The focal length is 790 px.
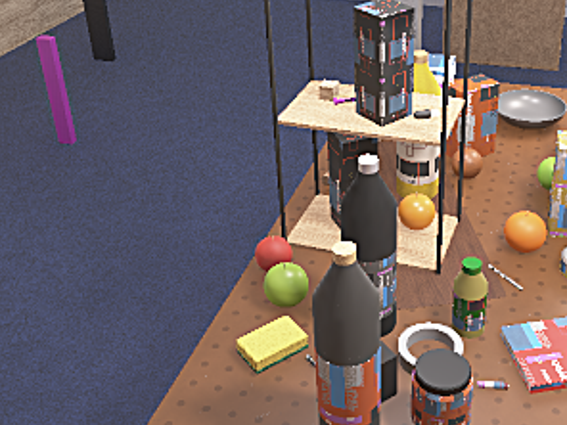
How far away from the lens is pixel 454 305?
1271 mm

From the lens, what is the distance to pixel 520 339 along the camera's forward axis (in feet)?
4.105

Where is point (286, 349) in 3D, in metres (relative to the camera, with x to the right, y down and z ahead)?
(0.006, 0.213, 1.269)

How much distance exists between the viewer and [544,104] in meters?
1.915

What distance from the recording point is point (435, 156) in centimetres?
158.5

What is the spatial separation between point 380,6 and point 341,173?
32.8cm

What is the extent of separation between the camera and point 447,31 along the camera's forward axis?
1.167 metres

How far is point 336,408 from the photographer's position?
108.8cm

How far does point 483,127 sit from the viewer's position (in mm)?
1717

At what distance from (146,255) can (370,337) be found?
1.710m

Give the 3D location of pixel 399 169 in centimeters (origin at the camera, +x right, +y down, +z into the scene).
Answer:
(23.9, -8.8, 161.8)

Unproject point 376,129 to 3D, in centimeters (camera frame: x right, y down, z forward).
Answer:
(15.8, -14.2, 133.6)

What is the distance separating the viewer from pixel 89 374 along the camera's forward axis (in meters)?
2.217

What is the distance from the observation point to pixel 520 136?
1827 millimetres
